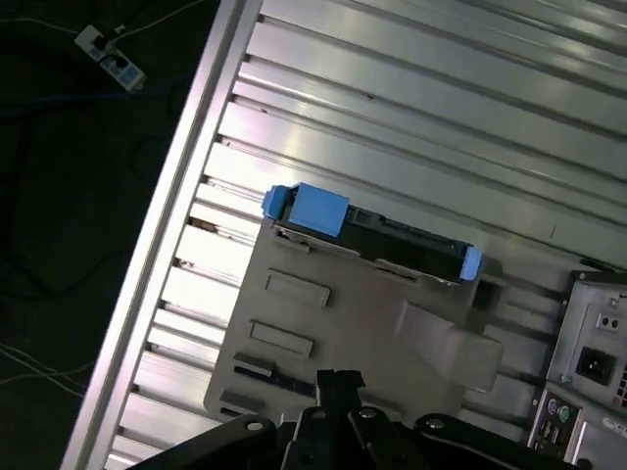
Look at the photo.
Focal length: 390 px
| additional distance the spot at x=556, y=370 beyond the spot at x=389, y=455 | 248 millimetres. |
| additional distance the power strip at x=108, y=59 beyond the holder at x=333, y=313 | 811 millimetres. |
| additional distance the spot at x=62, y=208 beyond the spot at x=503, y=335 | 805 millimetres. |
| the spot at x=388, y=173 distance to camera | 353 millimetres. |
| depth at the spot at x=234, y=136 | 354 millimetres. |
| depth of the spot at x=183, y=118 | 353 millimetres. |
| measured distance the holder at x=333, y=313 to the power strip at x=108, y=59 | 1189 millimetres. |
